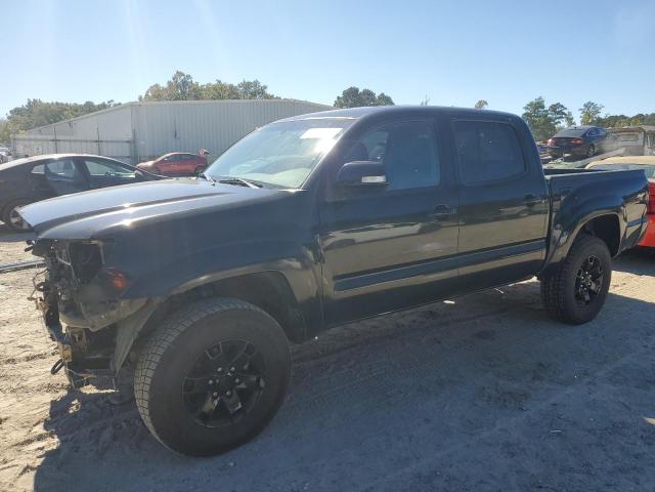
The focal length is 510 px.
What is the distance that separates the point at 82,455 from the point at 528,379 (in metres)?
3.05

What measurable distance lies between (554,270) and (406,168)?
81.1 inches

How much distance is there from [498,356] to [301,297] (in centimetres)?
207

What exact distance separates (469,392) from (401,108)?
2.10 metres

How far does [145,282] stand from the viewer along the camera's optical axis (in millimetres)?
2537

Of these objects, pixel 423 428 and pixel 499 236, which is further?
pixel 499 236

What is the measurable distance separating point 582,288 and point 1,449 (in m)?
4.87

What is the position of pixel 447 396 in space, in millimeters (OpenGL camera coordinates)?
(843, -1051, -3596)

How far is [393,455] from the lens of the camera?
2916mm

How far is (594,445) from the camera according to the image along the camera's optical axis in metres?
3.01

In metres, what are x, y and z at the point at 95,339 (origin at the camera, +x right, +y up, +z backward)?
(-1.31, -0.53, -2.91)

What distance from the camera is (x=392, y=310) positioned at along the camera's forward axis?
11.9 feet

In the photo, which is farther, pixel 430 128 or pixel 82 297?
pixel 430 128

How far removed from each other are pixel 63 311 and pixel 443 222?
251 cm

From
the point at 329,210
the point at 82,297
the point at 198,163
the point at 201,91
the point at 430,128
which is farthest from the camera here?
the point at 201,91

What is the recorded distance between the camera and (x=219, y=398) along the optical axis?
288cm

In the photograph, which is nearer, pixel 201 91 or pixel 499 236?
pixel 499 236

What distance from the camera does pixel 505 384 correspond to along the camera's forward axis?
12.3 ft

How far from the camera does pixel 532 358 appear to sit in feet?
13.9

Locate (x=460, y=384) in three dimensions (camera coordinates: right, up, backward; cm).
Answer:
(97, -102, -376)

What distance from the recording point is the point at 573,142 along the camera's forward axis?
18984mm

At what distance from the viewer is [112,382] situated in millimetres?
2824

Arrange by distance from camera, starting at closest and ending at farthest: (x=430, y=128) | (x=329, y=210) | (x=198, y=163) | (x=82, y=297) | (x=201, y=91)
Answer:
(x=82, y=297)
(x=329, y=210)
(x=430, y=128)
(x=198, y=163)
(x=201, y=91)
